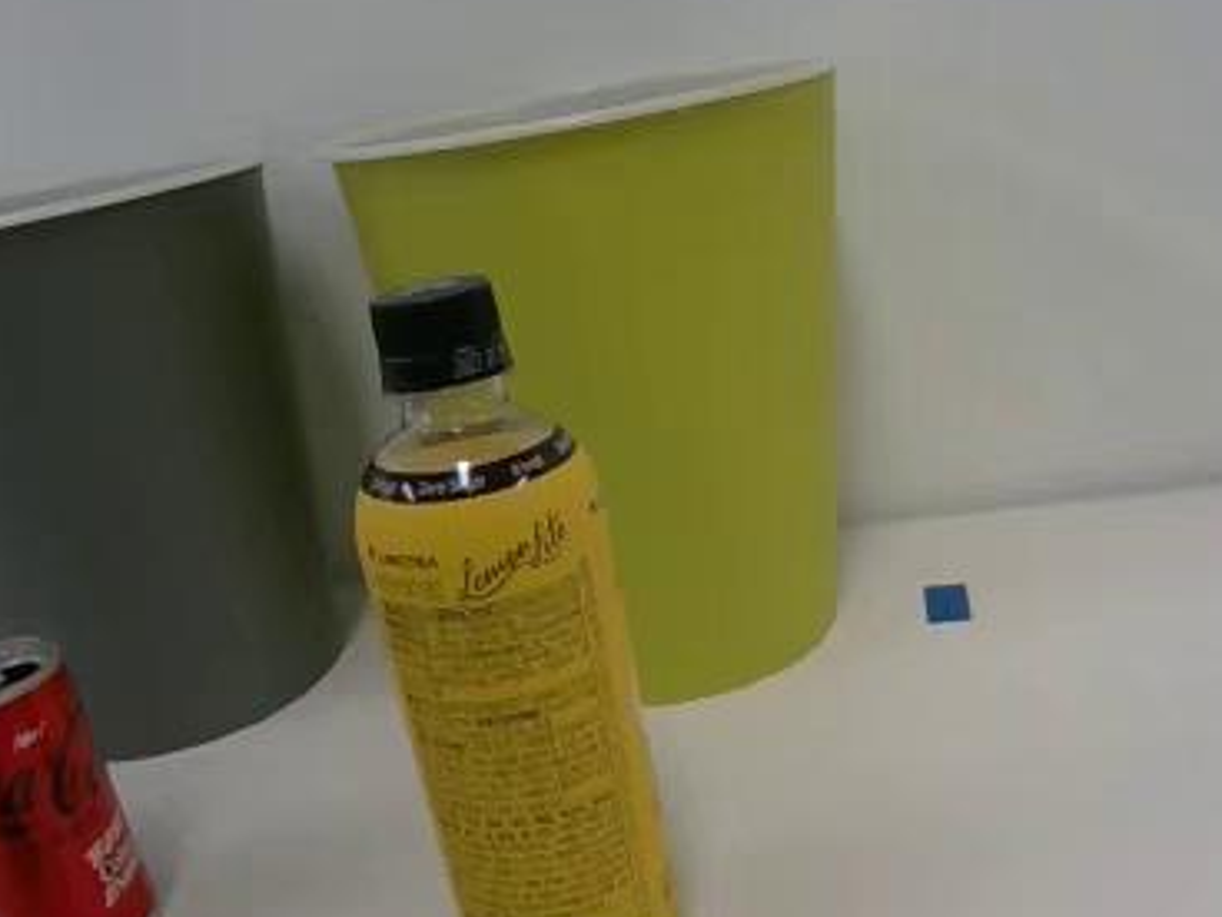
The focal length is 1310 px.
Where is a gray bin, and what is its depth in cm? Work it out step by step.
Pixel: (114, 446)
Opposite edges: (28, 205), (156, 755)
Span in pixels = sqrt((156 - 28)^2 + (755 - 205)^2) = 565 px
Physical span: about 23.5 cm
Distance = focal length * physical span / span in pixels = 1310 * 23.5 / 565 = 54.5 cm
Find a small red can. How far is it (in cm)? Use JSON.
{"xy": [21, 799], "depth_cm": 40.5}
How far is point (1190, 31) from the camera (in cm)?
56.0
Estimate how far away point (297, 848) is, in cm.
48.9
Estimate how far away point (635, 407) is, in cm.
47.8
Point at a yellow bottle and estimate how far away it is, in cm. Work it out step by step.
Pixel: (519, 692)
Opposite edges: (393, 683), (627, 633)
Span in pixels = sqrt((627 - 393)^2 + (683 - 633)^2) = 239 px
Physical span: about 6.2 cm
Distance = focal length * physical span / span in pixels = 1310 * 6.2 / 239 = 34.0 cm
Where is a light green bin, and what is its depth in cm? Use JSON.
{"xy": [645, 377], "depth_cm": 47.2}
